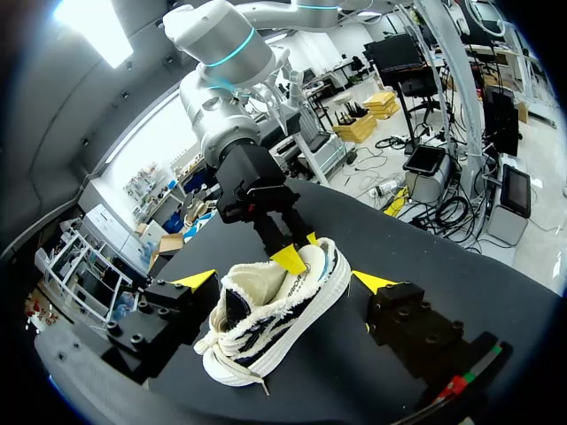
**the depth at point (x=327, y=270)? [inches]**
About 7.7 inches

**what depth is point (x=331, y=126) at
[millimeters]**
About 2224 millimeters

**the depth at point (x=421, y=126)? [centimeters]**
About 144.2 centimeters

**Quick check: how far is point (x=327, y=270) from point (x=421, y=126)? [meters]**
About 2.075 meters

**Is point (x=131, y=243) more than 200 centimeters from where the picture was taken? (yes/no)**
Yes

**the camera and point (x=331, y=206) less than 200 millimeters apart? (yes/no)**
No

